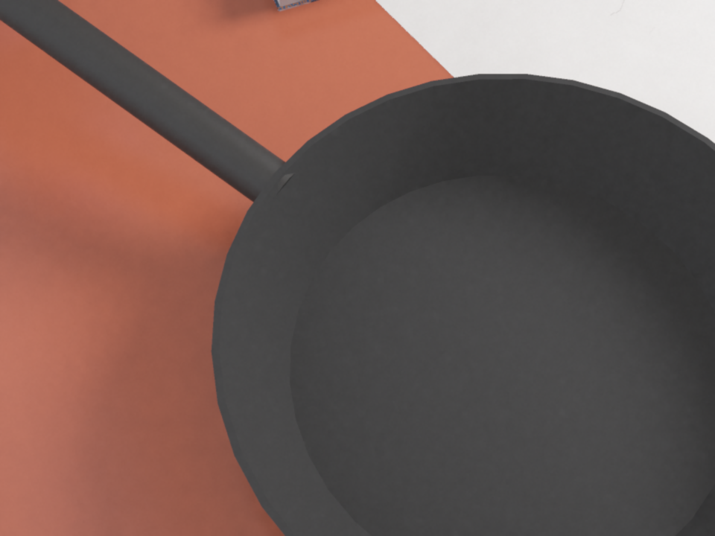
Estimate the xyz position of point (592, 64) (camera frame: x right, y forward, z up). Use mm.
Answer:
(118, 475, 102)

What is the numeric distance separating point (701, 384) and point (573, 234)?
85 millimetres

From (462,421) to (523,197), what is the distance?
0.366ft

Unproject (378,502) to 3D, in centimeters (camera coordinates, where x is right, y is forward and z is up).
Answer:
(0.8, 37.3, -9.2)

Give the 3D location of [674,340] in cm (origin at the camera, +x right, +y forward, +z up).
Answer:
(13.5, 40.3, -3.1)

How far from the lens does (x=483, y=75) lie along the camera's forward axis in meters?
0.42

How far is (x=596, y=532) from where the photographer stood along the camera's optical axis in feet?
1.21

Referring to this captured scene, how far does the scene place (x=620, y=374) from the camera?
0.40 m

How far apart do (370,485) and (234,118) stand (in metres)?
0.19

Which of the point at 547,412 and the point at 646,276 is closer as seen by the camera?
the point at 547,412

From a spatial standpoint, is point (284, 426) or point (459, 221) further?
point (459, 221)

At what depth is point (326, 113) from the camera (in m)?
0.46

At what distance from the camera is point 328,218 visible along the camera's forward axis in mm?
417

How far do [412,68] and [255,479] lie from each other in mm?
232

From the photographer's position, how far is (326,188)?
41.2 centimetres

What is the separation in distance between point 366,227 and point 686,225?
0.14 metres

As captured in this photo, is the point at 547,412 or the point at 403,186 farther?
the point at 403,186

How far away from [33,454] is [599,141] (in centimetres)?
27.7

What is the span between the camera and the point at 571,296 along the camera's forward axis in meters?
0.41

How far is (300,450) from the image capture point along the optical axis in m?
0.38

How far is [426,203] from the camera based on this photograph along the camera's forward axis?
1.424 feet
